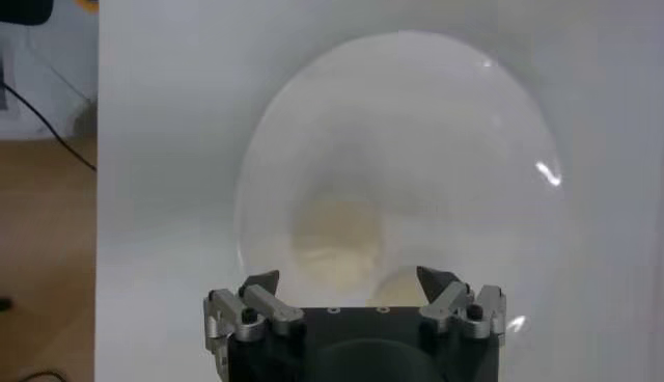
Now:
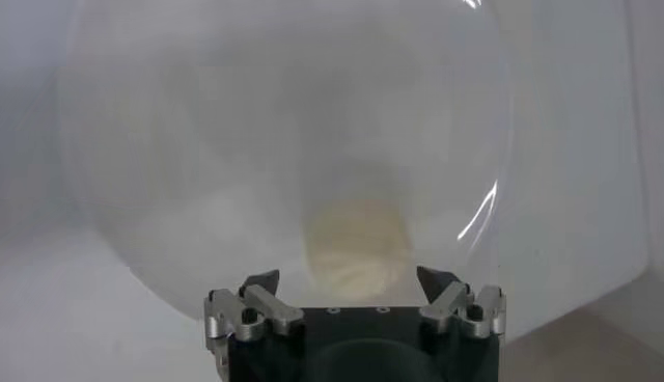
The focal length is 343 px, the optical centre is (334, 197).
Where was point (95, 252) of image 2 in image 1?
[219, 259]
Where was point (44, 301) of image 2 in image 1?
[169, 284]
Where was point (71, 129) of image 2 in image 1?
[241, 167]
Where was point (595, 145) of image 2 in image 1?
[609, 291]
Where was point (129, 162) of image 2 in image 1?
[269, 202]
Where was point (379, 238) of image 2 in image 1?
hidden
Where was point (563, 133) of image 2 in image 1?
[586, 274]
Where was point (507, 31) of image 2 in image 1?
[562, 185]
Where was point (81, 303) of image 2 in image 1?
[193, 295]
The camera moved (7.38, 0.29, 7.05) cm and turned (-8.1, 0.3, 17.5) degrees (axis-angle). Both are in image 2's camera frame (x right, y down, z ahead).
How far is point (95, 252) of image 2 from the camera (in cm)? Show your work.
Match in image 1: (219, 259)
Lens distortion: small
With the camera's turn undone = (219, 259) rotated by (8.1, -0.3, -17.5) degrees = (236, 242)
Shift in x = 236 - 95 = 141 px
Pixels from centre = 236 - 334 = -98 px
Depth = (focal length · move right - pixels from centre · move ahead) / shift = (343 · 7.38 - (-98) · 7.05) / 141 = (2531.34 - (-690.9)) / 141 = 3222.24 / 141 = 22.9 cm
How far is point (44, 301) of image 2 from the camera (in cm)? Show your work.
Match in image 1: (169, 284)
Lens distortion: small
With the camera's turn undone = (169, 284) rotated by (8.1, -0.3, -17.5) degrees = (198, 279)
Shift in x = 198 - 44 = 154 px
Pixels from centre = 198 - 334 = -136 px
Depth = (focal length · move right - pixels from centre · move ahead) / shift = (343 · 7.38 - (-136) · 7.05) / 154 = (2531.34 - (-958.8)) / 154 = 3490.14 / 154 = 22.7 cm
